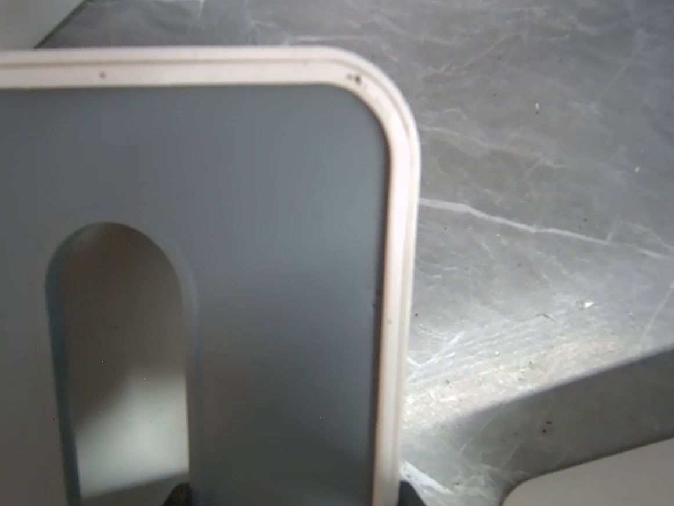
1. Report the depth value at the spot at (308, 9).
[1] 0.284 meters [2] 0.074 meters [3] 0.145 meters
[3] 0.145 meters
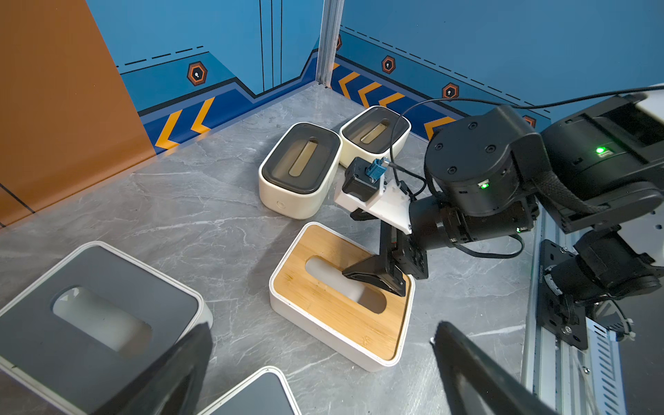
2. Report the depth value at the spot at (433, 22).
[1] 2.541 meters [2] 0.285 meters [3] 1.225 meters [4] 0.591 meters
[4] 0.591 meters
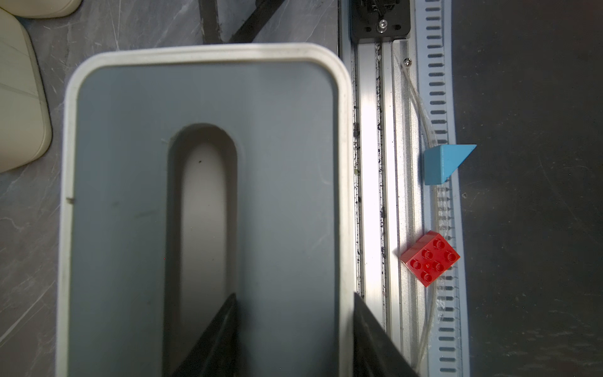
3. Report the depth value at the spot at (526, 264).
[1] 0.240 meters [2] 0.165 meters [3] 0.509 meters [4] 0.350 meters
[1] 0.240 meters
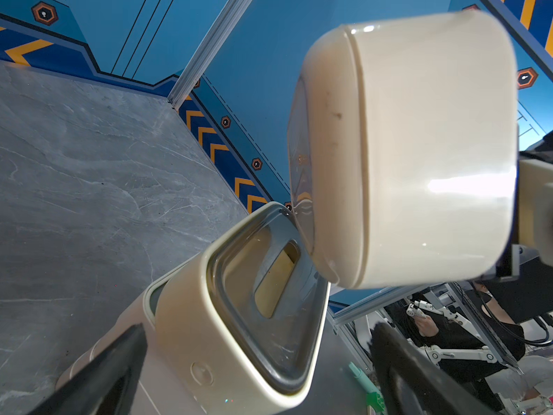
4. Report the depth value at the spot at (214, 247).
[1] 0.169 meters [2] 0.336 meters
[1] 0.169 meters
